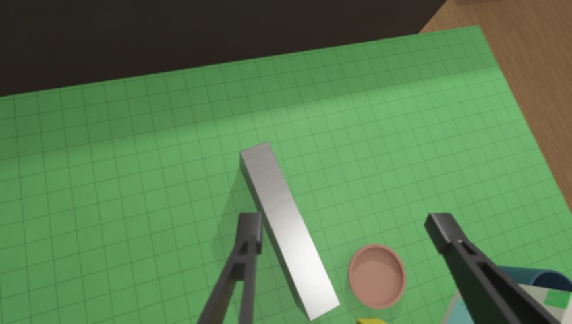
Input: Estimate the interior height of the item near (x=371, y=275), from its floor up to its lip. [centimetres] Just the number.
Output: 1.1
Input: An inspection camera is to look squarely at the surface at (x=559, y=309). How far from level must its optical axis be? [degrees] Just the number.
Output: 0
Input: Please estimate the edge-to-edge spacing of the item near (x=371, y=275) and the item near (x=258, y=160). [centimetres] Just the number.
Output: 3.3
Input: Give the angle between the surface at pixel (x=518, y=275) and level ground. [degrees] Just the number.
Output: 89
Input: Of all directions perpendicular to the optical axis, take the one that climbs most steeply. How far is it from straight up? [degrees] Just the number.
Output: 72
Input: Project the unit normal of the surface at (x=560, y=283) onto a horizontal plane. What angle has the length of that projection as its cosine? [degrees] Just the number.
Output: 0
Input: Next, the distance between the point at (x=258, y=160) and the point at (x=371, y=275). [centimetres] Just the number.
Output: 20.7
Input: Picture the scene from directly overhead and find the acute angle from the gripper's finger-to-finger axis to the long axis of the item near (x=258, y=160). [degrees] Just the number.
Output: 66
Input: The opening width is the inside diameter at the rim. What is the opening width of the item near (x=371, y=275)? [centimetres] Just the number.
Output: 6.7
